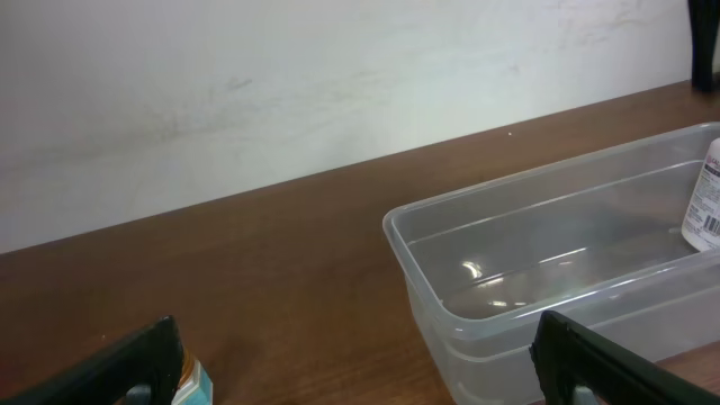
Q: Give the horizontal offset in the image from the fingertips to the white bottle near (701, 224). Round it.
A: right: 30 cm
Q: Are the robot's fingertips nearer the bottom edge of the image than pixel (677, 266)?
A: yes
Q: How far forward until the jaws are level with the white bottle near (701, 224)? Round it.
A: 21 cm
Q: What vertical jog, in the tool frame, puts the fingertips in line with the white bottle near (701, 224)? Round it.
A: down: 9 cm
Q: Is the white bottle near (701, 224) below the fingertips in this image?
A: no
